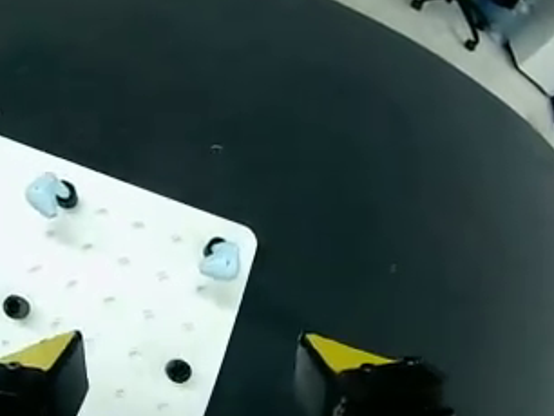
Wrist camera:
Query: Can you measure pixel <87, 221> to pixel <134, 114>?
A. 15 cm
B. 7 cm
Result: B
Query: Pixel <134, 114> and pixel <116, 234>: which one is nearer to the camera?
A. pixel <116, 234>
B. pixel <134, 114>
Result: A
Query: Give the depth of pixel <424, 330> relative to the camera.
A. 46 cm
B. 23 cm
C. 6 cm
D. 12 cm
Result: B
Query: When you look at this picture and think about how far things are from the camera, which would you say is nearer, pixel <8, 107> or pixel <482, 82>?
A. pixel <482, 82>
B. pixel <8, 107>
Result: B
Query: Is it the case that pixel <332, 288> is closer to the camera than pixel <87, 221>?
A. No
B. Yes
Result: A
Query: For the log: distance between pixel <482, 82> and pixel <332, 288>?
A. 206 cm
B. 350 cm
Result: A
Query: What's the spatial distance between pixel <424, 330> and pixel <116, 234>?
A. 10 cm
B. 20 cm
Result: B
